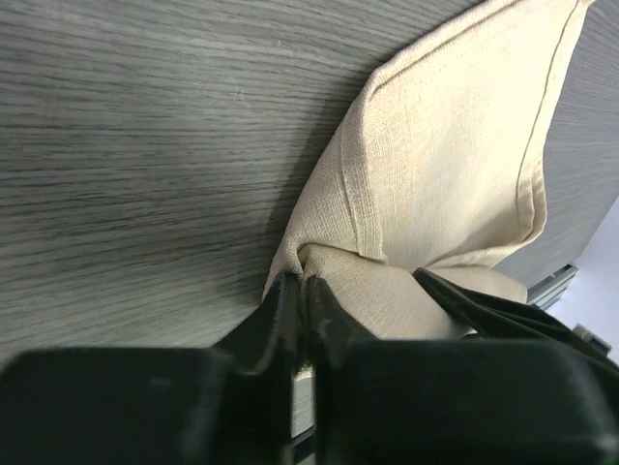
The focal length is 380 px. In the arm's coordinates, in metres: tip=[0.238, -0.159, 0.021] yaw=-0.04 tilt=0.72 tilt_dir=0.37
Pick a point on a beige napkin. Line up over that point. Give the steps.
Beige napkin: pixel (427, 178)
Where the gripper would land: (285, 267)
Error right in the image ≈ 0.085 m
Error up in the image ≈ 0.015 m
Image right, in the arm's axes = (cos(yaw), sin(yaw)) = (cos(-0.04), sin(-0.04)) = (0.999, -0.040)
Image up, in the arm's axes = (-sin(yaw), cos(yaw)) = (0.040, 0.999)
Move = error right × image right + error up × image up = 0.085 × (0.999, -0.040) + 0.015 × (0.040, 0.999) = (0.086, 0.012) m
New position = tip + move = (0.238, -0.159) + (0.086, 0.012) = (0.324, -0.147) m
Length of the move = √(0.086² + 0.012²) = 0.087 m
Lined up before the move (within 0.02 m)? 0.087 ≥ 0.02, so no
